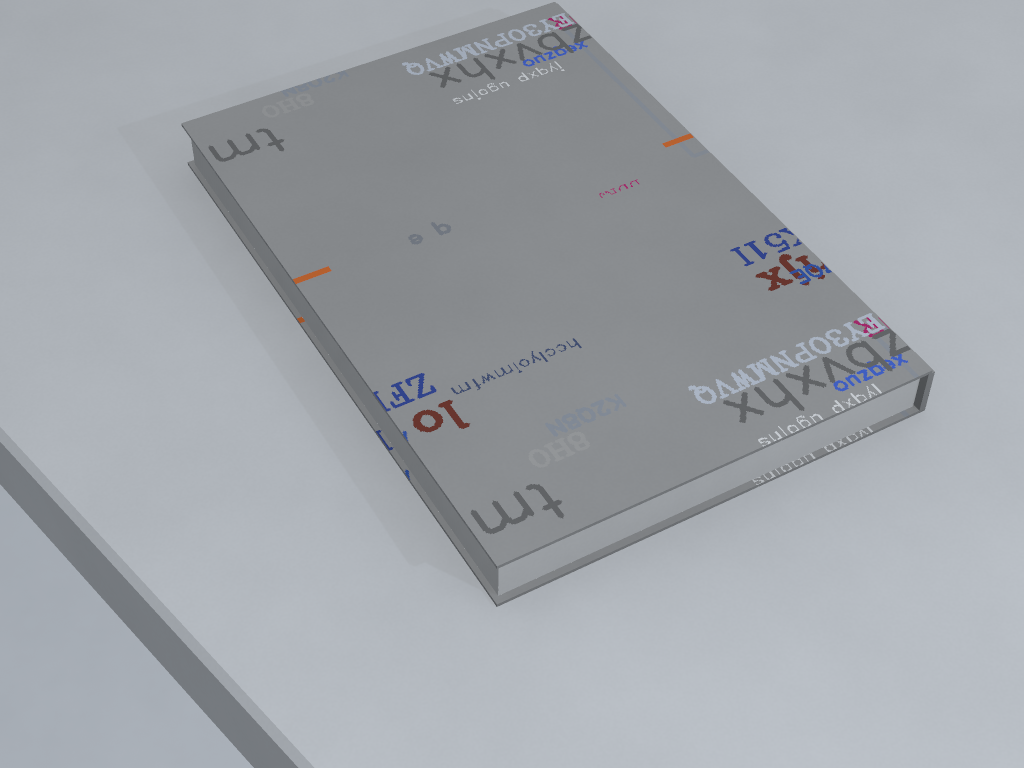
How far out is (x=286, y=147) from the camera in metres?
0.498

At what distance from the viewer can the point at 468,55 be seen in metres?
0.529

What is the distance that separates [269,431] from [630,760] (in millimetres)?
129

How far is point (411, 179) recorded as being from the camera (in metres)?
0.489

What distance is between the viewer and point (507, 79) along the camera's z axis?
521mm

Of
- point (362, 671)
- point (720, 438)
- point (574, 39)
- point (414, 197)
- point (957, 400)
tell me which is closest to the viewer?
point (362, 671)

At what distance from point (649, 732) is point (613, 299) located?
0.122m

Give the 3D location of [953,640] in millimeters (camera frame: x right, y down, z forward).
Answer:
(101, 59, 401)

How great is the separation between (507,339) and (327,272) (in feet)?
0.175

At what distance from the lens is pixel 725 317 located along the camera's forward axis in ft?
1.482

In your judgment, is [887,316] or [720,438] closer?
[720,438]

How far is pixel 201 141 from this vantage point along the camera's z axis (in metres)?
0.499

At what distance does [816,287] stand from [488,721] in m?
0.150

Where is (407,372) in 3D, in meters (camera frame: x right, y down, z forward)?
(-0.026, -0.003, 0.437)

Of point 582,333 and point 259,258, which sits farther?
point 259,258

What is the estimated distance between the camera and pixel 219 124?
0.505m

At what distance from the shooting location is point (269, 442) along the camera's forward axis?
1.447 ft
